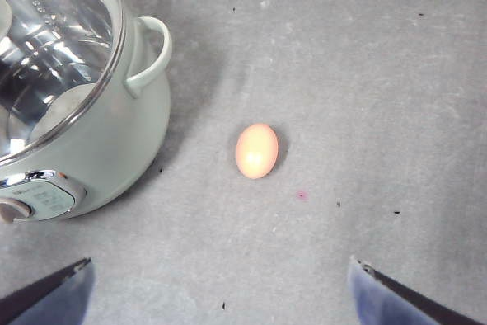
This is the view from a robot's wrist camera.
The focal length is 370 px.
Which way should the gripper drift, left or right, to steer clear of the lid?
right
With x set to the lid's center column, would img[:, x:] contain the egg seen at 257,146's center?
yes
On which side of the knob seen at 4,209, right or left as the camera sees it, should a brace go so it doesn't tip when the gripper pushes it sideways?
left
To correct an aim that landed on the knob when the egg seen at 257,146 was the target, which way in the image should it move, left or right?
right
